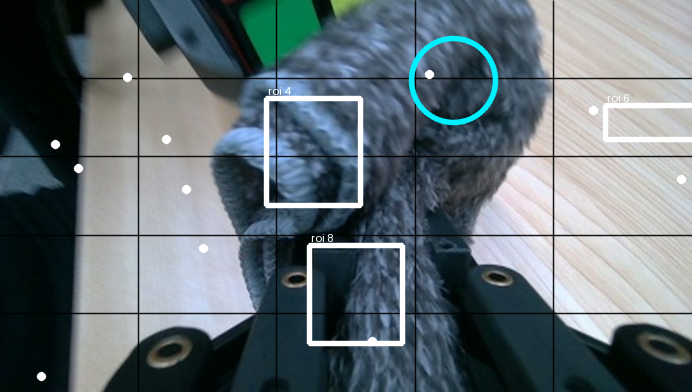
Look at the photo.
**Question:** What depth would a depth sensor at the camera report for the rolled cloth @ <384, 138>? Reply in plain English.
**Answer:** The camera is separated from the rolled cloth @ <384, 138> by 0.077 m.

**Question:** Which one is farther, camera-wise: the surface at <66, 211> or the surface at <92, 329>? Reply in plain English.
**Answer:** Between the surface at <92, 329> and the surface at <66, 211>, the one that lies farther from the camera is the surface at <66, 211>.

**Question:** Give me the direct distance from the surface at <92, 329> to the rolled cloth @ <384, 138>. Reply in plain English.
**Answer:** The actual distance between the surface at <92, 329> and the rolled cloth @ <384, 138> is close to 0.156 m.

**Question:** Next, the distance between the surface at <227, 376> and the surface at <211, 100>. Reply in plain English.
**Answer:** In the real scene, the surface at <227, 376> and the surface at <211, 100> are separated by 0.213 m, point to point.

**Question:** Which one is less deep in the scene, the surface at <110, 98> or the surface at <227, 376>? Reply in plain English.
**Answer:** Of the surface at <110, 98> and the surface at <227, 376>, the lower depth value goes to the surface at <227, 376>.

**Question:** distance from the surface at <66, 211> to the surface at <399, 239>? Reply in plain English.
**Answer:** The Euclidean distance from the surface at <66, 211> to the surface at <399, 239> measures 0.288 m.

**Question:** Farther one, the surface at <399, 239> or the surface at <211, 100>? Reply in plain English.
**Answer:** For the surface at <399, 239> versus the surface at <211, 100>, the deeper object is the surface at <211, 100>.

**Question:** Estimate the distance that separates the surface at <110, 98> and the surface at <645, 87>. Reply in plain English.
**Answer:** The direct distance between the surface at <110, 98> and the surface at <645, 87> works out to 0.374 m.

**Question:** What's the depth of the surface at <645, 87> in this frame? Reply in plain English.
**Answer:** The distance from the camera to the surface at <645, 87> is 0.251 m.

